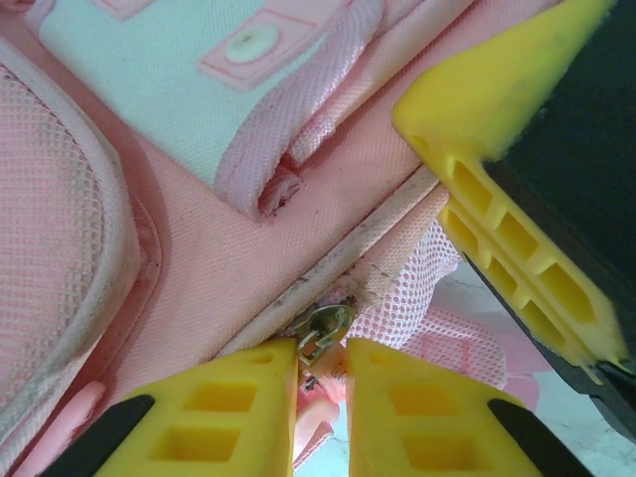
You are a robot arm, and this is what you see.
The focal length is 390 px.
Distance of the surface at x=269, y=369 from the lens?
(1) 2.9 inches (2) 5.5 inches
(1) 2.9 inches
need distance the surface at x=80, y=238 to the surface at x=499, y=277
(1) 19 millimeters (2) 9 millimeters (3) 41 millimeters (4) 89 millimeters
(4) 89 millimeters
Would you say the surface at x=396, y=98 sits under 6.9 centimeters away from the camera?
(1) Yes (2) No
(2) No
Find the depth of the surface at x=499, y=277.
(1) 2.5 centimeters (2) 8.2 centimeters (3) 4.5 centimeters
(2) 8.2 centimeters
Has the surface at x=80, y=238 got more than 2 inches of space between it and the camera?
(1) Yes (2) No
(1) Yes
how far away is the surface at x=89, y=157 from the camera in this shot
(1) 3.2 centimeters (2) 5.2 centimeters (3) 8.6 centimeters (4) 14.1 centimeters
(3) 8.6 centimeters
